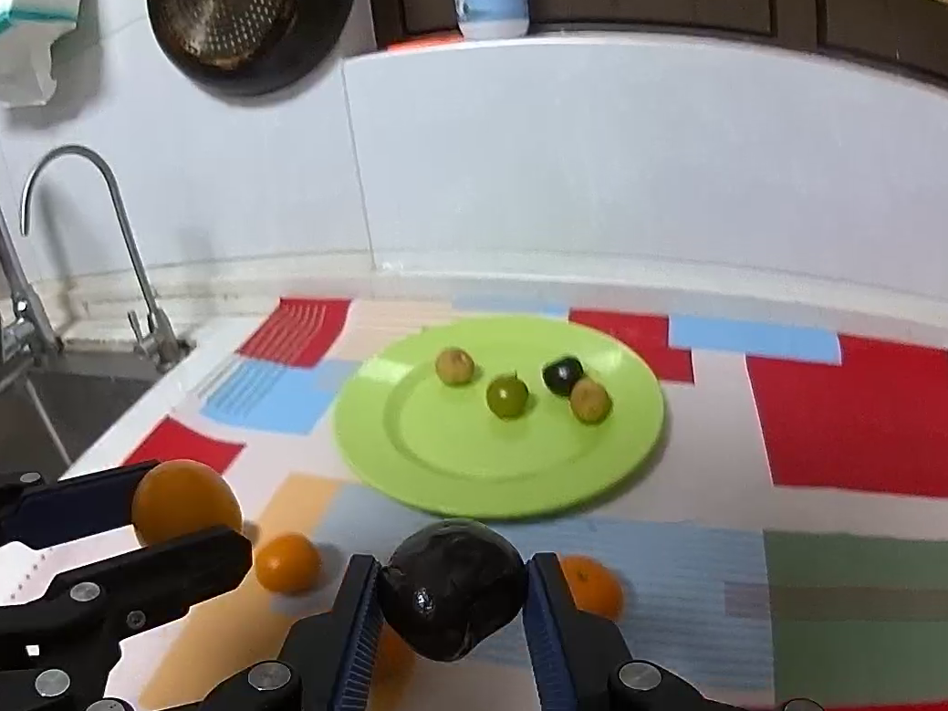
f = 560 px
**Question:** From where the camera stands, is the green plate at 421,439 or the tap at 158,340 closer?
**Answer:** The green plate

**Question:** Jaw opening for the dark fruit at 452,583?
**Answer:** 30 mm

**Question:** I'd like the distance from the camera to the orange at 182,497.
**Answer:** 139 mm

